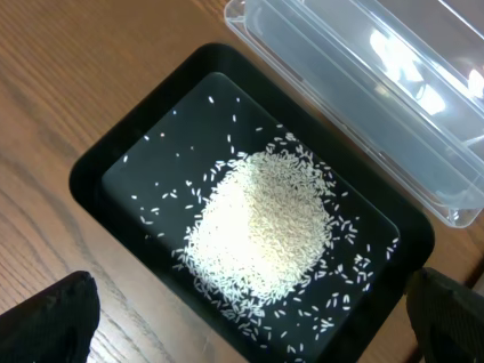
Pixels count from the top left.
teleop check: sideways distance from claw to the black tray at (187,111)?
=> left 0.061 meters
The black tray at (187,111) is how far from the camera?
=> about 0.357 meters
